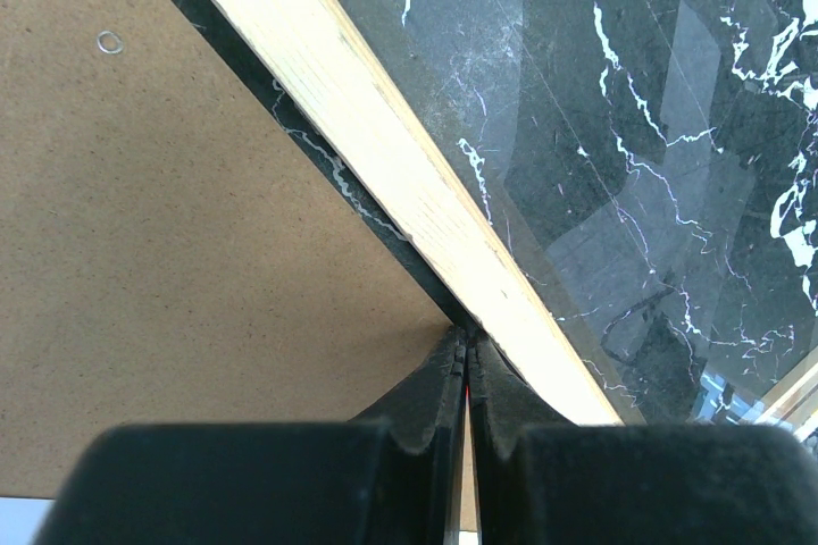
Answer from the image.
The camera's distance to the brown backing board at (211, 301) comes out to 11 cm.
The lateral correction needed for the brown backing board at (211, 301) is to the left.
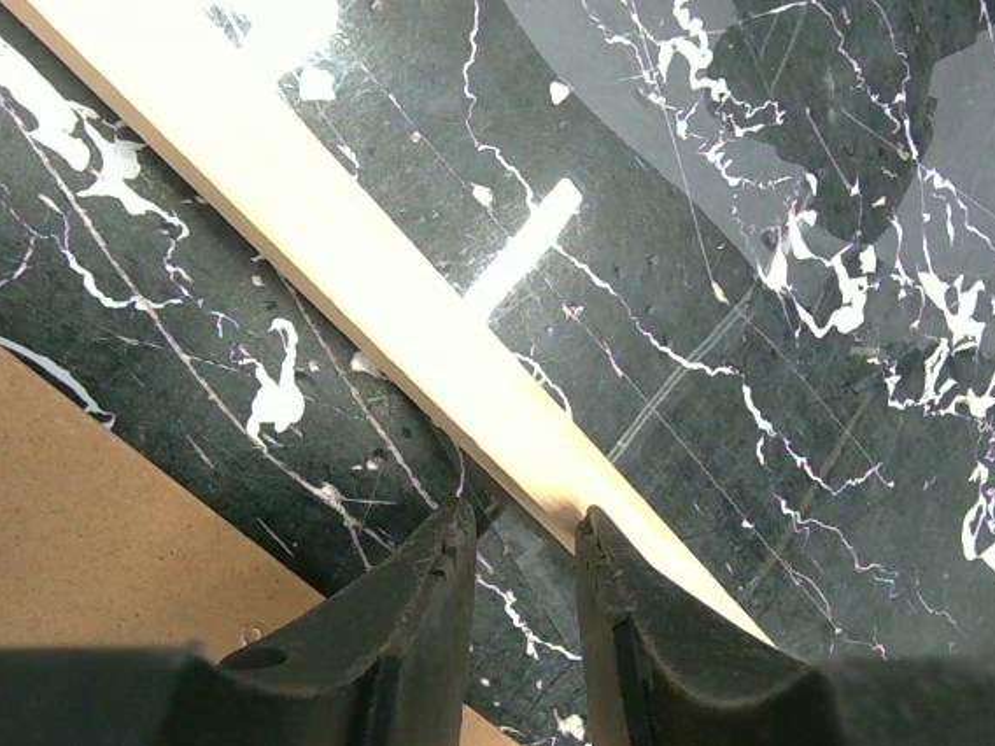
The camera's distance to the brown backing board at (0, 533) comes out to 12 cm.
The lateral correction needed for the brown backing board at (0, 533) is to the left.
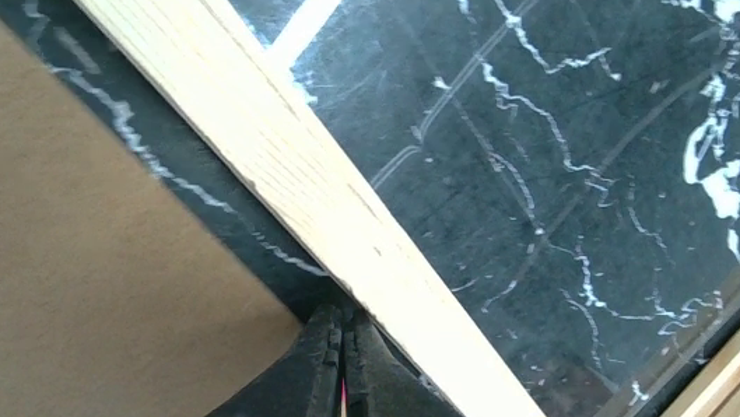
The camera's distance to the brown backing board at (4, 288) comes out to 11 cm.
The lateral correction needed for the brown backing board at (4, 288) is to the left.
